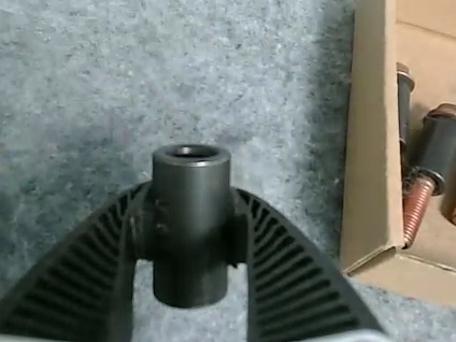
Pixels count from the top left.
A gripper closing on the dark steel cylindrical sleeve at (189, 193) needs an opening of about 16 mm.
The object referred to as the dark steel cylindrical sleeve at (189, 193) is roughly 38 mm long.
